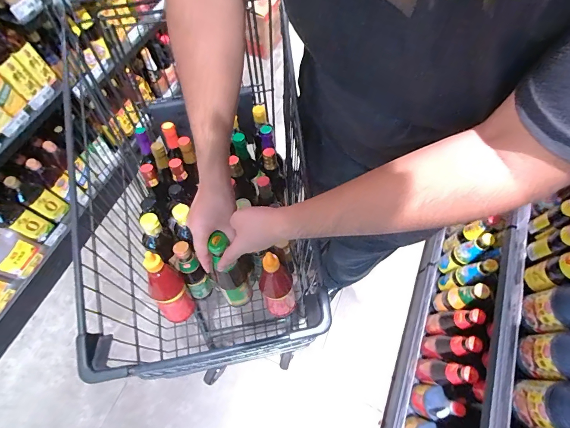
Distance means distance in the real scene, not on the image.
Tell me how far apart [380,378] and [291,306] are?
607 millimetres

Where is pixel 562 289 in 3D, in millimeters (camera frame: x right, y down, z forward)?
(537, 147, 595)

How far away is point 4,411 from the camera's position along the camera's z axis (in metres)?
0.98

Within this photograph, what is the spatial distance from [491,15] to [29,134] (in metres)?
1.22

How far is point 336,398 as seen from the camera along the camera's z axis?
42.82 inches

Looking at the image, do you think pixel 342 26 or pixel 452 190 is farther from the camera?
pixel 342 26

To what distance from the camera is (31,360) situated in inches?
42.18

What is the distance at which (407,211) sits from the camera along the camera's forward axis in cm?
26.6

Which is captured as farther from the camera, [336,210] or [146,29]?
[146,29]

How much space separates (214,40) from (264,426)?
1.15 m

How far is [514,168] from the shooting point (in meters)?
0.21

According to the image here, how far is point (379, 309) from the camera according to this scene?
3.951 feet

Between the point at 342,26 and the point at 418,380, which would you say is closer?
the point at 342,26

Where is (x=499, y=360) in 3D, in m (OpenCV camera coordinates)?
(0.445, 0.305, 0.638)

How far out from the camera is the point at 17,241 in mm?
1015

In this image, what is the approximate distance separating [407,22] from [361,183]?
0.14 m

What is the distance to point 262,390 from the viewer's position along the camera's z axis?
3.599 feet

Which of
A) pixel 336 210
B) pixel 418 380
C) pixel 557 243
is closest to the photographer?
pixel 336 210

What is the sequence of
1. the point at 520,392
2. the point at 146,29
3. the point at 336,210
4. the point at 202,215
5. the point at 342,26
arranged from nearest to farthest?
1. the point at 342,26
2. the point at 336,210
3. the point at 202,215
4. the point at 520,392
5. the point at 146,29

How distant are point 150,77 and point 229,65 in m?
1.21

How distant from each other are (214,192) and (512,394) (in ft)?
2.19

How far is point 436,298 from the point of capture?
1013mm

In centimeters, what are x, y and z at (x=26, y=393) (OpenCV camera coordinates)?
(-86.0, 59.6, 102.1)
